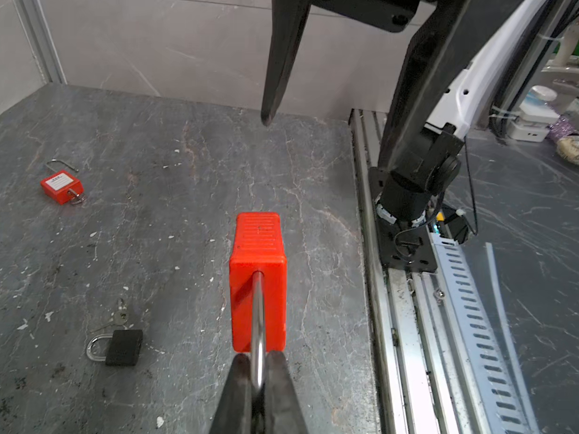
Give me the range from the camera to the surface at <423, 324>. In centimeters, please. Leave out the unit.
38.7
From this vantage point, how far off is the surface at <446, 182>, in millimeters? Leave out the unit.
400
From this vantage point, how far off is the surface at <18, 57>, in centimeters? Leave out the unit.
61.0
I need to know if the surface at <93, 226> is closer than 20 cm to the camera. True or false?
false
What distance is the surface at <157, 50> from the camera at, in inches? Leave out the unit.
26.7
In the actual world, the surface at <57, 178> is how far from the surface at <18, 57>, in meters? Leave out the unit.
0.395
